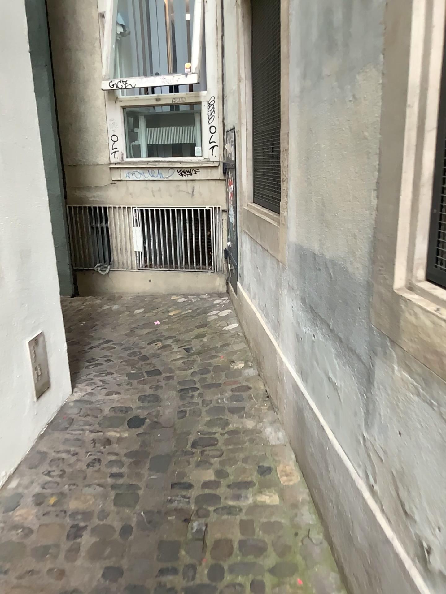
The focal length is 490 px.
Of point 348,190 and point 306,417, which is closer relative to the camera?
point 348,190

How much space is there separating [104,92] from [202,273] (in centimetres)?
180

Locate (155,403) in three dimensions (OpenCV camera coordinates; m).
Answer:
(-0.36, 0.62, 2.68)

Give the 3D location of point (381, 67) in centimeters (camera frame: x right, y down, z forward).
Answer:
(37, -52, 114)

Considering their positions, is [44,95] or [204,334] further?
[44,95]

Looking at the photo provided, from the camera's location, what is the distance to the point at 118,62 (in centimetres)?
426

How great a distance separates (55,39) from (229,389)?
11.5ft

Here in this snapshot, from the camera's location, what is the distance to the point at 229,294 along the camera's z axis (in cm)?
437

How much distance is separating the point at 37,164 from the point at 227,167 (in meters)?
1.89

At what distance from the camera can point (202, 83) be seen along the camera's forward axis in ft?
13.2

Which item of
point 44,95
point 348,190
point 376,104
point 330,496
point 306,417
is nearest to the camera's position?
point 376,104

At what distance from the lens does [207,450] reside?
7.43 ft

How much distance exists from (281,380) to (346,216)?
43.3 inches

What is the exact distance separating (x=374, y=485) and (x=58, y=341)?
1.81m

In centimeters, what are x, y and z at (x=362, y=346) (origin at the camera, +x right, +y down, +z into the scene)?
(38, 15, 134)

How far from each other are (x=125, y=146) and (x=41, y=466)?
10.2 feet

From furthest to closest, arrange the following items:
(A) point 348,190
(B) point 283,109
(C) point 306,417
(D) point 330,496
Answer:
(B) point 283,109 > (C) point 306,417 > (D) point 330,496 > (A) point 348,190

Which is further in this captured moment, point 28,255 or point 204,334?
point 204,334

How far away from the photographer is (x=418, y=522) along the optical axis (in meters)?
1.08

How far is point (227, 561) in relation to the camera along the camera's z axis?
168cm

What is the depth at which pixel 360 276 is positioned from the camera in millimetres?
1334

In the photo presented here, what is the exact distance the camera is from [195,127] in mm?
4473

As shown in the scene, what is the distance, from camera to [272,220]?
8.58 feet
